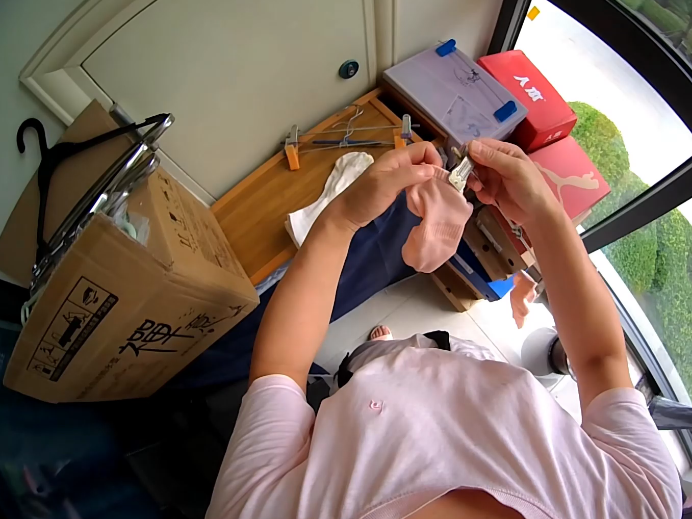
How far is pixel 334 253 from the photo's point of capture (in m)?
0.332

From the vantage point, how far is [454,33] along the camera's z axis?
0.636m

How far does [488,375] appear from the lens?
0.308 meters

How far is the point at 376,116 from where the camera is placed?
664 millimetres

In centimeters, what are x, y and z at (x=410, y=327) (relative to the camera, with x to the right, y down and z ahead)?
(26.0, 28.4, 126.6)

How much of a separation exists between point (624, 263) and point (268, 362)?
16.391 feet

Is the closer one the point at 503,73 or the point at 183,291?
the point at 183,291

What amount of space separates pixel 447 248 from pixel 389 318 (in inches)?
38.99

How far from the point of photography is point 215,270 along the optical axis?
0.450 m

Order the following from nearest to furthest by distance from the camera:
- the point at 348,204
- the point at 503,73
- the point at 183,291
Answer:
the point at 348,204, the point at 183,291, the point at 503,73

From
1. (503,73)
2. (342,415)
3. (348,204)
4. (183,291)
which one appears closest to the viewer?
(342,415)

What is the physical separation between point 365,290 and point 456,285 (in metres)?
0.367

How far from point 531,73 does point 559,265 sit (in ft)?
2.210

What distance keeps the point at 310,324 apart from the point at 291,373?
0.064m

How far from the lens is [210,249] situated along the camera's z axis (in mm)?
480

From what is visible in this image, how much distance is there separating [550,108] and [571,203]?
0.839ft

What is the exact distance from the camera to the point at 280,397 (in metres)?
0.281

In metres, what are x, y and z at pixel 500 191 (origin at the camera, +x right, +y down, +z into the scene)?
(0.173, -0.077, 0.318)

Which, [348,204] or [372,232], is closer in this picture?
[348,204]

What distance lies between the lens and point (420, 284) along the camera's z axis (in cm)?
127.1

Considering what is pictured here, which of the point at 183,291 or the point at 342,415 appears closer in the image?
the point at 342,415

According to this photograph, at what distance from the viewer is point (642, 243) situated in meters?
3.091

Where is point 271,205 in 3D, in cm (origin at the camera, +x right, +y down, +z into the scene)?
(-15.6, -10.9, 63.5)
